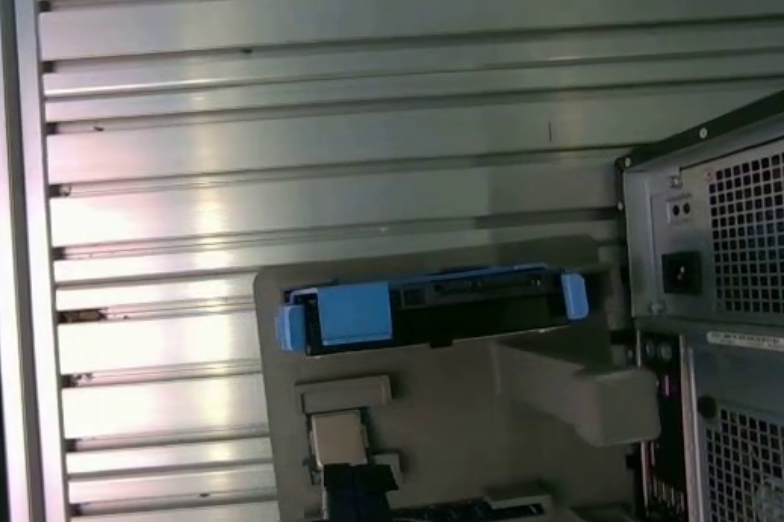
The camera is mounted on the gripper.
Camera-to-disk range? No need to be exact. Tell me briefly.
224 mm from the camera.
Tell me how wide the disk is. No need to be exact. Answer in a sentence.
I'd estimate 27 mm.
how big is the disk lengthwise
No need to be exact. Tell me briefly.
Somewhere around 111 mm.
